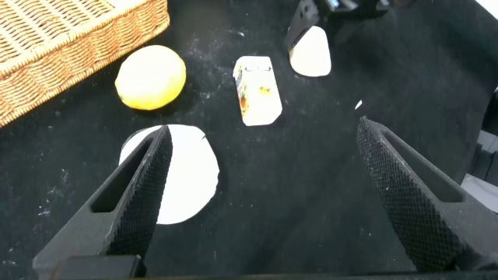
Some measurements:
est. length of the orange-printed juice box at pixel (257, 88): 0.089 m
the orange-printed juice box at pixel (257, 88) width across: 0.051 m
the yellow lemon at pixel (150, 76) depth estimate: 0.266 m
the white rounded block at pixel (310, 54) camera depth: 0.382 m
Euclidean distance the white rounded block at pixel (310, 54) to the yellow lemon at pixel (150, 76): 0.239 m
